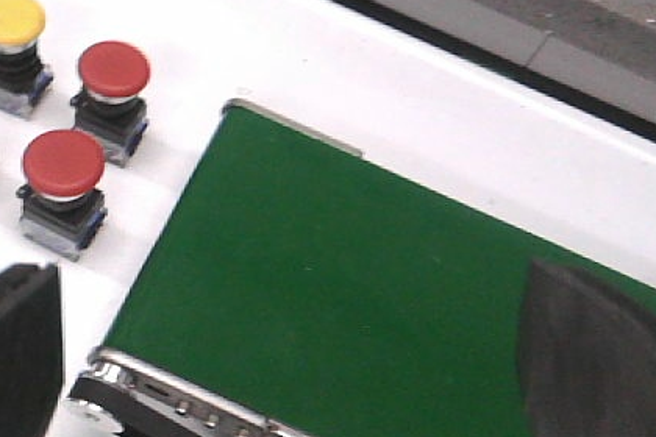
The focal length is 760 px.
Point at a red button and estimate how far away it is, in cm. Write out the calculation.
Location: (64, 159)
Opposite edges: (22, 163), (103, 163)
Size in pixels = 103 − 22 = 81 px
Physical size ≈ 3.7 cm
Depth = focal length × physical size / size in pixels = 760 × 3.7 / 81 = 34.7 cm
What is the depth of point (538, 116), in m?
0.563
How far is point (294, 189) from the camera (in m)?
0.395
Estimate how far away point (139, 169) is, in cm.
45.6
